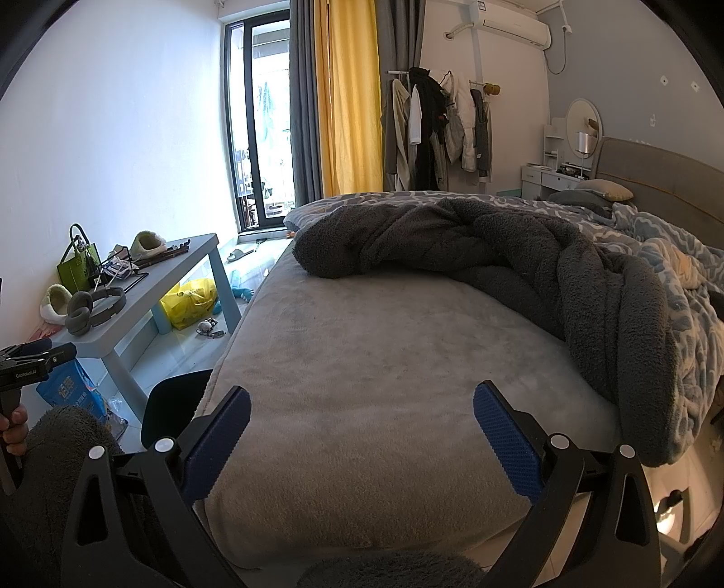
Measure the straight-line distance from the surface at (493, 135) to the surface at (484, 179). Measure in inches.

19.9 in

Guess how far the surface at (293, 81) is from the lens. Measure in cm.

155.9 cm

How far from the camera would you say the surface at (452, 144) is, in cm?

184.7 cm

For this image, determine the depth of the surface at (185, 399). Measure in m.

0.586 m

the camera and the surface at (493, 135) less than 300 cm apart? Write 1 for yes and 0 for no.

1

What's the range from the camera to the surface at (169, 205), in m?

1.338 m

